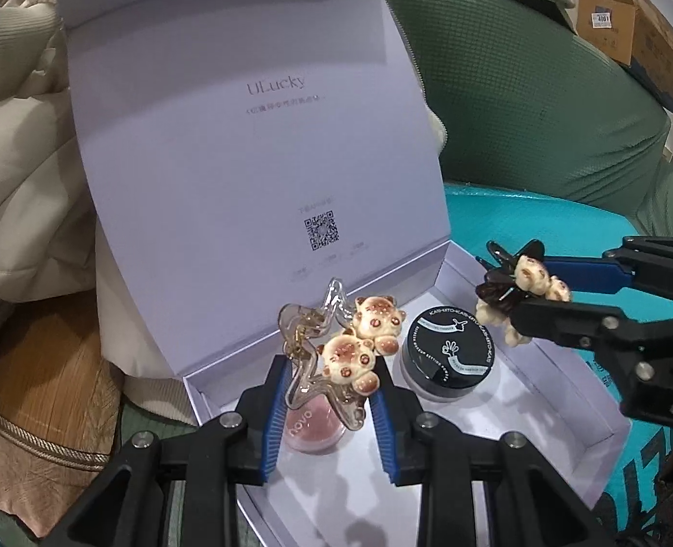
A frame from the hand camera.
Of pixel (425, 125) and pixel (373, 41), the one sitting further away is pixel (425, 125).
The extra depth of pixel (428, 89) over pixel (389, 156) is 15 cm.
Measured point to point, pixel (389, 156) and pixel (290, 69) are 8 cm apart.
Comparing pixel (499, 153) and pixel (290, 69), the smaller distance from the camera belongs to pixel (290, 69).
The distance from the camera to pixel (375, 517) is 14 cm.
